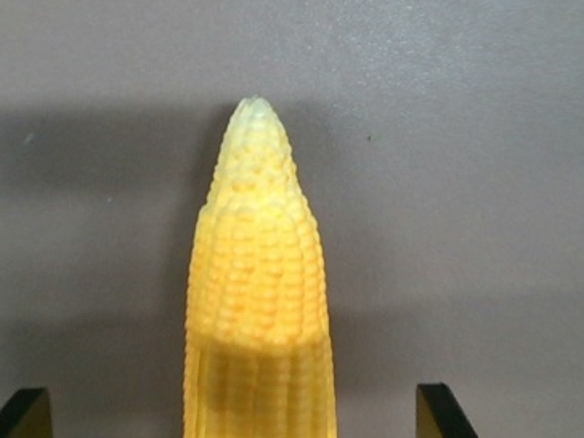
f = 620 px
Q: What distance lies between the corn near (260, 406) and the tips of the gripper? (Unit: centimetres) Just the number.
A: 0.8
